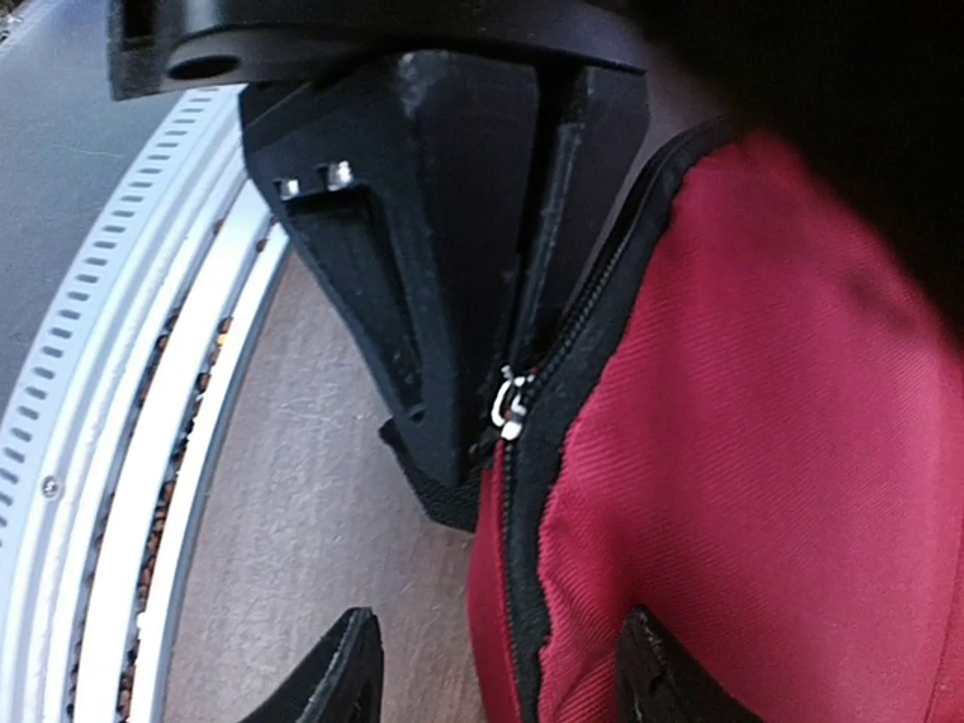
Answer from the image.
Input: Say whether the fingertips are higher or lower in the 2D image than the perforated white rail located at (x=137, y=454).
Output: Lower
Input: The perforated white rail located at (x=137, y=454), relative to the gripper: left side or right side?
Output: Left
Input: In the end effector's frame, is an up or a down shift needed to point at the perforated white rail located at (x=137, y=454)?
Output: Down
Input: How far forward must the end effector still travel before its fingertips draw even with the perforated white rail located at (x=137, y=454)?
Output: Around 0.09m
